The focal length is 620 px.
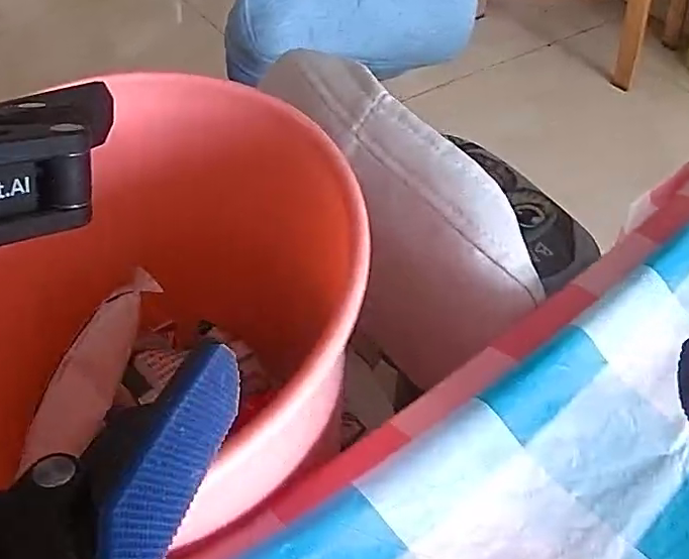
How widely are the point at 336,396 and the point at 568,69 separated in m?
1.267

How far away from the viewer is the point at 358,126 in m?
0.327

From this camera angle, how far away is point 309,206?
0.245 meters

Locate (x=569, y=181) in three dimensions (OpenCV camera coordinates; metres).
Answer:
(0.397, -0.170, 1.037)

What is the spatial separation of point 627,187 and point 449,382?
94.6cm

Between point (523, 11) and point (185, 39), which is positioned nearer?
point (185, 39)

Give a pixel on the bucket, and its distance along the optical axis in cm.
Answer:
(275, 223), 27.5 cm

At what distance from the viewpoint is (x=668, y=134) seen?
44.66 inches

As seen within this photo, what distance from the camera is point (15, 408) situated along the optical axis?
0.321 m

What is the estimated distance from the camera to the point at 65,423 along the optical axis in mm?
263

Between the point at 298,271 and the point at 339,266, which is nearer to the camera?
the point at 339,266

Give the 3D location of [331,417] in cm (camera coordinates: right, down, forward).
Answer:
(-0.6, 5.2, 23.1)

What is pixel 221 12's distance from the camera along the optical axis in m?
1.370

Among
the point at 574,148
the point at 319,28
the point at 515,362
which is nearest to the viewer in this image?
the point at 515,362

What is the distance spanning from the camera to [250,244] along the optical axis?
11.83 inches

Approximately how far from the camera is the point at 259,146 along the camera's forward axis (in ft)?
0.866

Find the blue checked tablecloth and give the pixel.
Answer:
(568,506)

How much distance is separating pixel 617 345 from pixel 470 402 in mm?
73

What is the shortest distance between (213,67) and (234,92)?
1.044m
